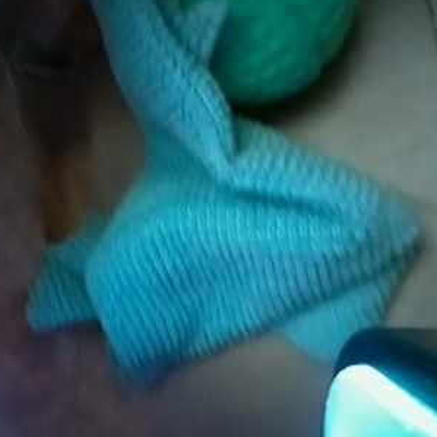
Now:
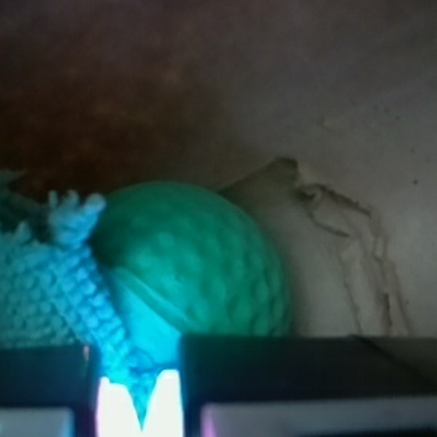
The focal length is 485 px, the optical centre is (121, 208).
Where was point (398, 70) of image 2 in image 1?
out of view
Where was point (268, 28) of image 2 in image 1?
out of view
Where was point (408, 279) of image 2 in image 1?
out of view
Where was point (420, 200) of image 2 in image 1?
out of view
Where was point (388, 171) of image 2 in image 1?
out of view
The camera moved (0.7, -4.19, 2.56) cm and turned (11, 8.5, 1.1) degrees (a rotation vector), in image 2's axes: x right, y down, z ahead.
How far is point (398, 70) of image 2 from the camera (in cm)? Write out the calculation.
Match in image 1: out of view, so can't triangulate
Depth: about 9.7 cm
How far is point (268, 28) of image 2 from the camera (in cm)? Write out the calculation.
Match in image 1: out of view, so can't triangulate
Depth: about 9.4 cm
